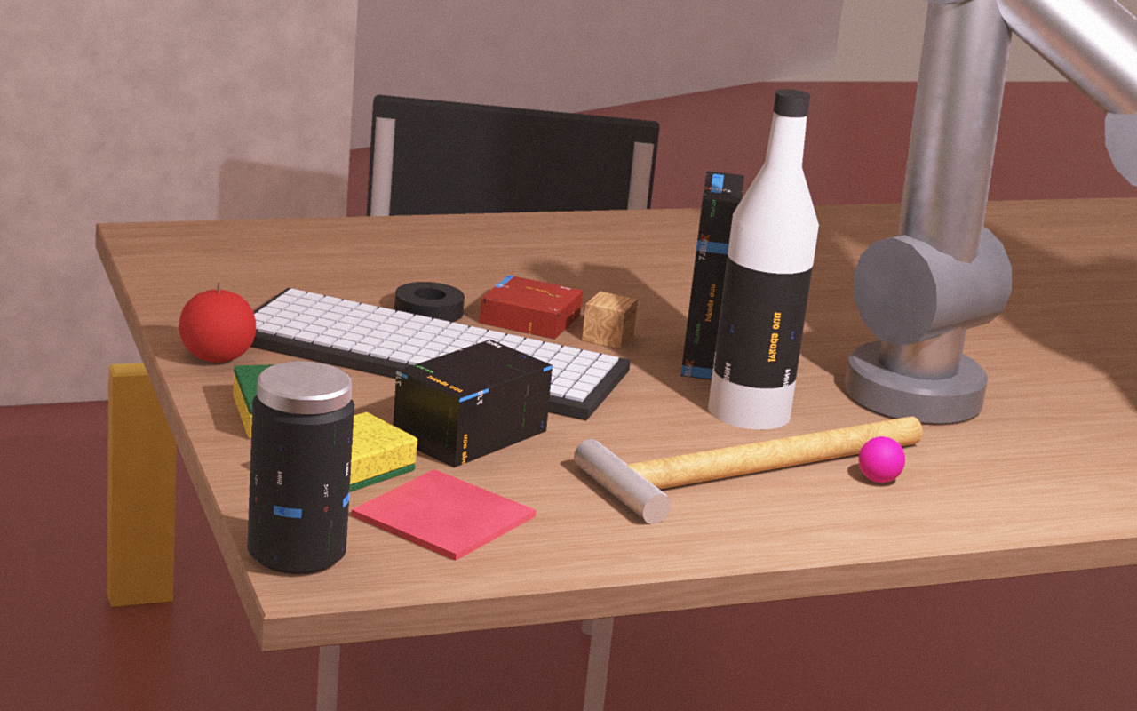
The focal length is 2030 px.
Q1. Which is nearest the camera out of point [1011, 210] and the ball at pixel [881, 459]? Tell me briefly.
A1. The ball at pixel [881, 459] is the nearer one.

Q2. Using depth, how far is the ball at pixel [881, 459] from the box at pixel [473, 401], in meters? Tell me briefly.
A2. Approximately 0.35 m.

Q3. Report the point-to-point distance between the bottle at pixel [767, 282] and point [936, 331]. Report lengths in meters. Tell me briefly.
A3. 0.18 m

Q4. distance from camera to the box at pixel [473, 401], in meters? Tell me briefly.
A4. Approximately 1.69 m.

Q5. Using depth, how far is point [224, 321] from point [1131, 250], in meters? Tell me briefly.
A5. I'd say 1.16 m.

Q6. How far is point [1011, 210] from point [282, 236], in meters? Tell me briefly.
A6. About 0.93 m, straight-line.

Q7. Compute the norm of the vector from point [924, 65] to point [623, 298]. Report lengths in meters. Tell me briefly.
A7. About 0.38 m.

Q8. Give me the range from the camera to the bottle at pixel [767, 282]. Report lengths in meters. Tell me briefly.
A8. It's about 1.78 m away.

